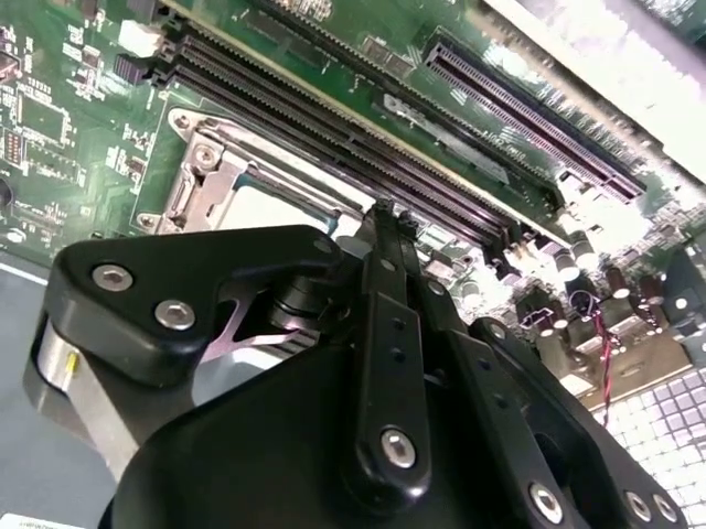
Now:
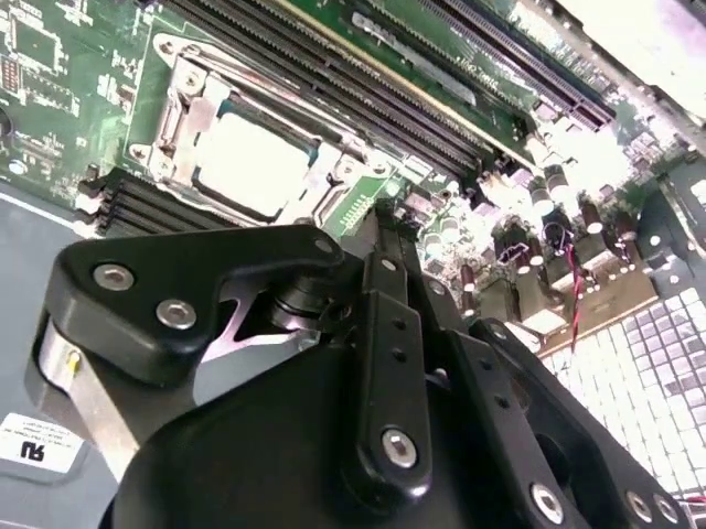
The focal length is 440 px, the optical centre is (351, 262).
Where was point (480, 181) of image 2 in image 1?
[507, 252]
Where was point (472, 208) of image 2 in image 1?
[499, 278]
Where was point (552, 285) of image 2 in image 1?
[575, 347]
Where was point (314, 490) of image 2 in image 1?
on the gripper
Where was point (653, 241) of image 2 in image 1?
[679, 304]
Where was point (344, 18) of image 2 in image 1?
[377, 102]
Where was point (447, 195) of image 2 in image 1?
[468, 260]
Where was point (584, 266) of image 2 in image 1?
[610, 329]
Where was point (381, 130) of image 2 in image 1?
[403, 201]
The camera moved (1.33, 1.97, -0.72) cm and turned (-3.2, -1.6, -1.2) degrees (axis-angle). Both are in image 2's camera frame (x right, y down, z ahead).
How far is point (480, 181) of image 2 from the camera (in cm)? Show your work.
In image 1: (507, 252)
Lens distortion: small
With the camera's turn undone = (507, 252) rotated by (3.2, 1.6, 1.2) degrees = (522, 231)
Disparity in y = 231 - 181 = 50 px
Pixels from centre = 231 - 262 = -31 px
Depth = (focal length * move down - pixels from centre * move ahead) / disparity = (440 * 1.97 - (-31) * (-0.72)) / 50 = (866.8 - 22.32) / 50 = 844.48 / 50 = 16.9 cm
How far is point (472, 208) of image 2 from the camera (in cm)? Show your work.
In image 1: (499, 278)
Lens distortion: small
With the camera's turn undone = (499, 278) rotated by (3.2, 1.6, 1.2) degrees = (513, 257)
Disparity in y = 257 - 208 = 49 px
Pixels from centre = 257 - 262 = -5 px
Depth = (focal length * move down - pixels from centre * move ahead) / disparity = (440 * 1.97 - (-5) * (-0.72)) / 49 = (866.8 - 3.6) / 49 = 863.2 / 49 = 17.6 cm
